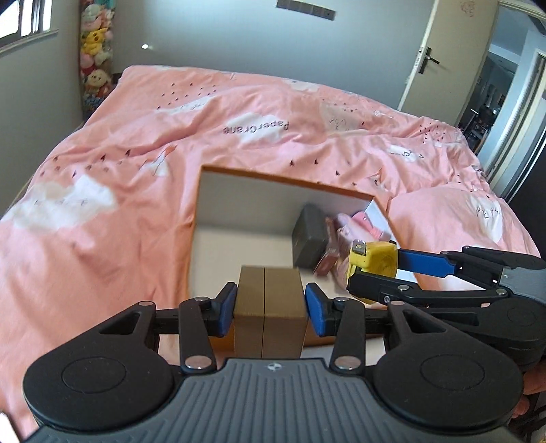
Of pixel (407,190) and pixel (322,40), which lies nearer to the camera? Answer in a sentence.
=> Pixel (407,190) is nearer.
How far away does pixel (263,100) sit from the point where this was shot? Tell me briefly.
=> 67.2 centimetres from the camera.
Compare the depth of pixel (157,305) and pixel (150,127); which is closer to the camera? Tell me briefly.
=> Pixel (157,305), it seems.
How far is pixel (224,233) from where the picture was taken? Tell me briefly.
=> Looks like 41.9 centimetres.
how far away is pixel (322,40) from pixel (407,190)
Answer in a sentence.
=> That's roughly 153.8 centimetres.
Please tell me the depth of pixel (83,105) as seen from the camera. Answer in a sentence.
=> It's about 138.7 centimetres away.
